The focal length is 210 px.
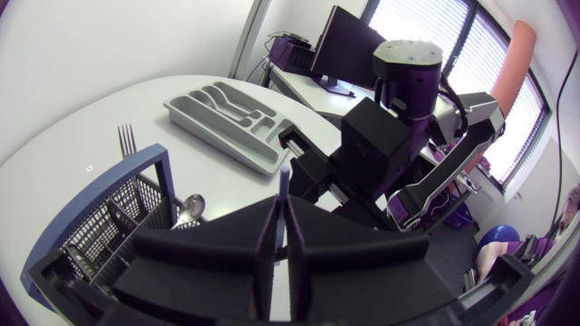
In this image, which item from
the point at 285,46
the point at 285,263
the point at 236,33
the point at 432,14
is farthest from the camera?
the point at 432,14

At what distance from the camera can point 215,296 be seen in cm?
3.2

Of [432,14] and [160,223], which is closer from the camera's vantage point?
[160,223]

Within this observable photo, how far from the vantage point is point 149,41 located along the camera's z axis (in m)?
0.576

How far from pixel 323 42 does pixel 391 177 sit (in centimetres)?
113.9

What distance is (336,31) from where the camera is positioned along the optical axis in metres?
1.056

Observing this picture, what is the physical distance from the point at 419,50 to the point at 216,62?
118.0cm

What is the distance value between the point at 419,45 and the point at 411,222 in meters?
0.335

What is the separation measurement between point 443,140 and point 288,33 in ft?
4.521

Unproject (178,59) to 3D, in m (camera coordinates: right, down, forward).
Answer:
(-0.470, -0.402, 0.788)

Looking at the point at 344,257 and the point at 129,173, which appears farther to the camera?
the point at 129,173

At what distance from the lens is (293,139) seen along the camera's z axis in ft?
0.674

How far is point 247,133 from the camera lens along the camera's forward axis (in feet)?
1.787

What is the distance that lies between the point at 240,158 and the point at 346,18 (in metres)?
1.080

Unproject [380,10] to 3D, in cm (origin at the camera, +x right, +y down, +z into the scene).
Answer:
(108.6, -151.5, 170.1)

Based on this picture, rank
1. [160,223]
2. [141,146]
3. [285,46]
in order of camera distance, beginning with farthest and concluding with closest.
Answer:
[285,46], [141,146], [160,223]

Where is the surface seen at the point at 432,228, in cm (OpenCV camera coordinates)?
(148.1, 79.3, 149.8)

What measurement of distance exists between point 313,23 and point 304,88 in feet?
3.656

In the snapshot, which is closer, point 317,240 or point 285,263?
point 317,240

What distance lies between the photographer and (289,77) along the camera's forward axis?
1.254 meters

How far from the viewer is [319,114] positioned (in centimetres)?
100.8

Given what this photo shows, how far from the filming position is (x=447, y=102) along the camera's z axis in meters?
0.143

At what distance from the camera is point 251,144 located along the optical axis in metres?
0.555
